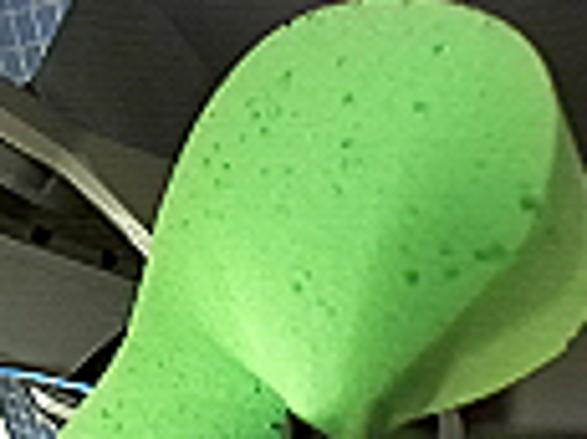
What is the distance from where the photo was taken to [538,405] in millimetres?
233

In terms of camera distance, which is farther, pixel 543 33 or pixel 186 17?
pixel 186 17

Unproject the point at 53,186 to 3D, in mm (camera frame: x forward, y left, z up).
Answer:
(211, 119, 17)

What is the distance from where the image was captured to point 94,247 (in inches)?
7.67

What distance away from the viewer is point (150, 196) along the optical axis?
216mm

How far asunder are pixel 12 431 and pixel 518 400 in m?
1.235

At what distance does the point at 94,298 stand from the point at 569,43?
0.782 ft

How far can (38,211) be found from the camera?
0.192 m

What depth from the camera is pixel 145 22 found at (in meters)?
0.336

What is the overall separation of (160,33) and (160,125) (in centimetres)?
6.8

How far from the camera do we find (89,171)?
210 mm

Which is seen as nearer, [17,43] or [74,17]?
[74,17]

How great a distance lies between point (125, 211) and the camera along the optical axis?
20.3 cm

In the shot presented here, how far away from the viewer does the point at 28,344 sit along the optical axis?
0.231 metres

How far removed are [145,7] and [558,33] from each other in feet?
0.903

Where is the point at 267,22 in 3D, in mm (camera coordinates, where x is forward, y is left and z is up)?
(263, 15, 116)
